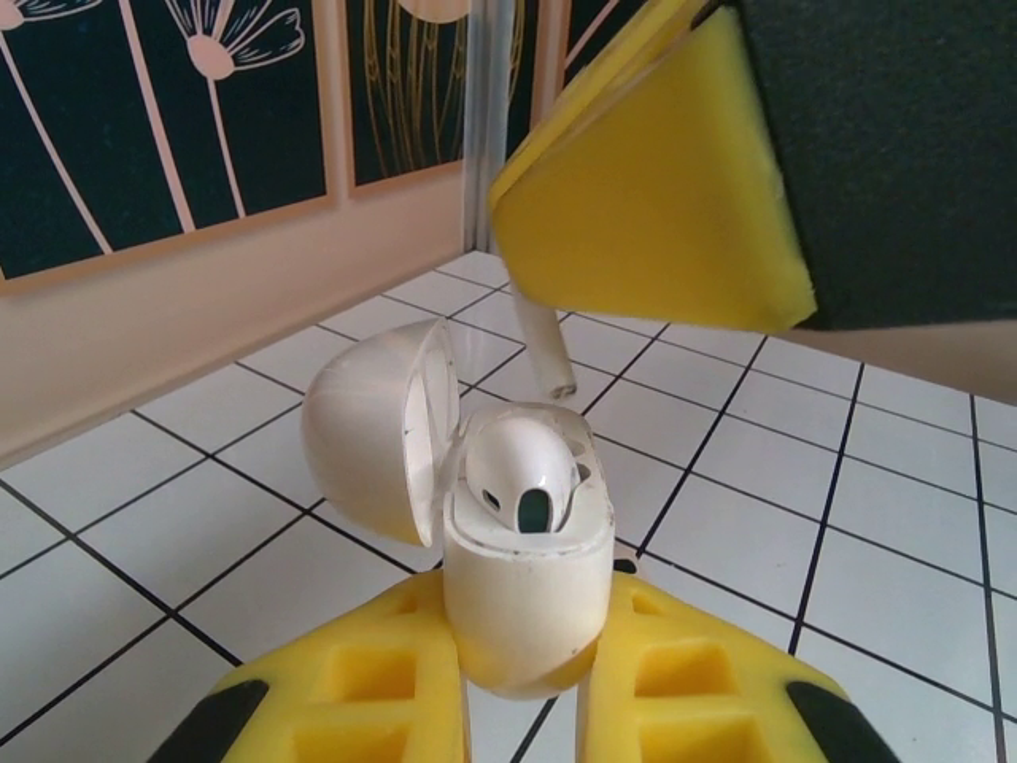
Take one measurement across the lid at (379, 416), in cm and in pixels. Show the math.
Actual span ≈ 2.5 cm
Edge pixels: (357, 520), (399, 327)
Span in the image = √((399 - 357)² + (520 - 327)²) = 198 px
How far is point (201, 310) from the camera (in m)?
0.579
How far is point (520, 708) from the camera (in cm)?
31.4
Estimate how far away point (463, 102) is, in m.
0.813
